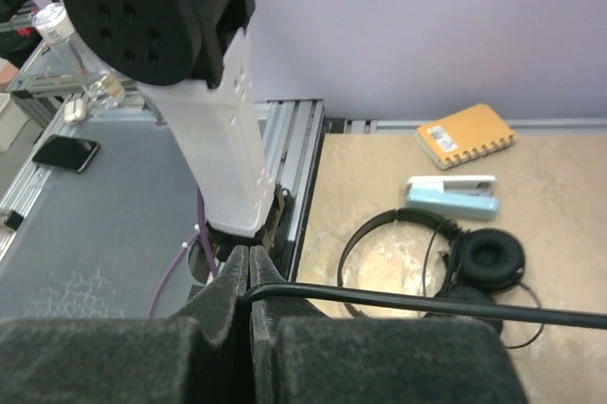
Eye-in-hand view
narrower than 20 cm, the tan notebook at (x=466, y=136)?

yes

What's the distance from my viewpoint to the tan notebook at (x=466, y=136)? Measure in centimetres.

51.9 cm

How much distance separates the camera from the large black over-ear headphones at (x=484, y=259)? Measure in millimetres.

397 mm

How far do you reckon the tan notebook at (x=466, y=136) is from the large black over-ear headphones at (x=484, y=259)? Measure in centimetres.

20.5 cm

